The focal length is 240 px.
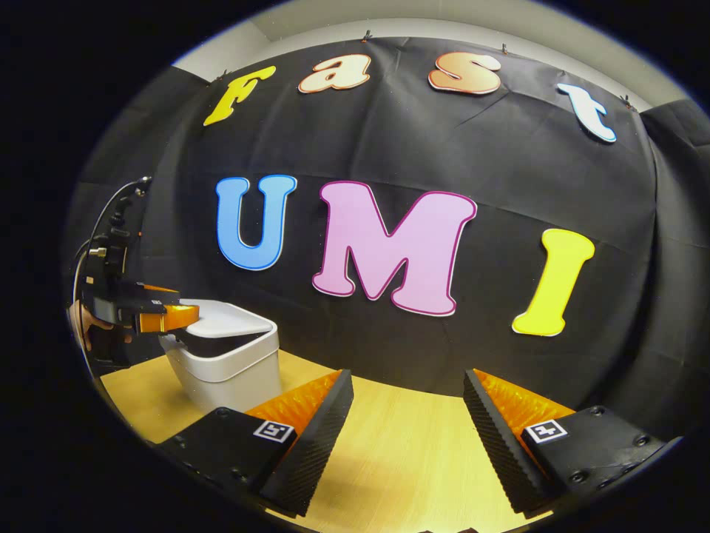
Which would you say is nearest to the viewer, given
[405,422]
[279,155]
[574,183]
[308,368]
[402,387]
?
[574,183]

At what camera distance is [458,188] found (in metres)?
0.43

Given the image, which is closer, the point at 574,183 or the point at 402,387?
the point at 574,183

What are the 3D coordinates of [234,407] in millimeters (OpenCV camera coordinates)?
(-238, 278, 313)

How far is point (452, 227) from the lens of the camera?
1.460 feet

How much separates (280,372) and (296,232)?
469mm

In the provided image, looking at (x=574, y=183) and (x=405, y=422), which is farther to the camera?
(x=405, y=422)

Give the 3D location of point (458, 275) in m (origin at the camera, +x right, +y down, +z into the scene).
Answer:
(0.218, 0.022, 0.466)

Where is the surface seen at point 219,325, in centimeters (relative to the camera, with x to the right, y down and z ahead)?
(-26.8, 12.1, 38.7)

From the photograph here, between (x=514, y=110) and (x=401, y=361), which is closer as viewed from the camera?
(x=514, y=110)

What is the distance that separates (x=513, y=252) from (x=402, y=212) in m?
0.26

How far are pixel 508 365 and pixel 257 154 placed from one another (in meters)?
0.96

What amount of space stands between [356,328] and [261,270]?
326 millimetres

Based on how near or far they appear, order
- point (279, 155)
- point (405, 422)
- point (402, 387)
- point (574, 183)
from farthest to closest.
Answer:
point (402, 387) > point (279, 155) > point (405, 422) > point (574, 183)

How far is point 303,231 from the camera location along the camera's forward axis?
1.869 feet

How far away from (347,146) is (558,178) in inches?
19.67

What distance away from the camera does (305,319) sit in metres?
0.65

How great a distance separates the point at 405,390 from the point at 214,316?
57.2 centimetres

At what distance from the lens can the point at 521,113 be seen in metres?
0.34

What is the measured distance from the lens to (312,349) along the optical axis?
0.69 metres

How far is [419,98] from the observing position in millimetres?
422

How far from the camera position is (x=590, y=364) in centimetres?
36.8

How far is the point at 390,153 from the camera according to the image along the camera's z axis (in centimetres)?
46.6
